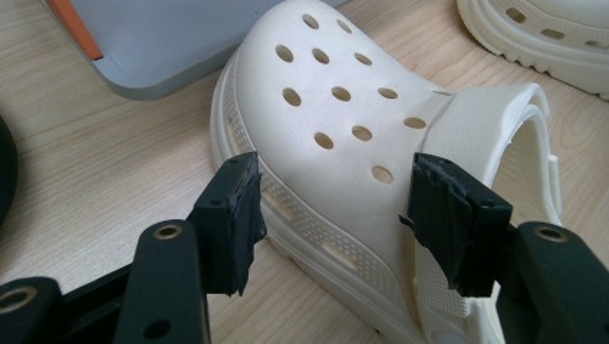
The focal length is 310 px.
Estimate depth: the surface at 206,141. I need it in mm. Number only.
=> 185
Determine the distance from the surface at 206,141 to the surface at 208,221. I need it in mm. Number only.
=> 124
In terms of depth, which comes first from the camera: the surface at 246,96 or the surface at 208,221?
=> surface at 208,221
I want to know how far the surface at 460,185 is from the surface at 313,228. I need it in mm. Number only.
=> 71
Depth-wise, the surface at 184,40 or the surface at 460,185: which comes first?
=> surface at 460,185
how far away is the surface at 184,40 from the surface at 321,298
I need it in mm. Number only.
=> 177
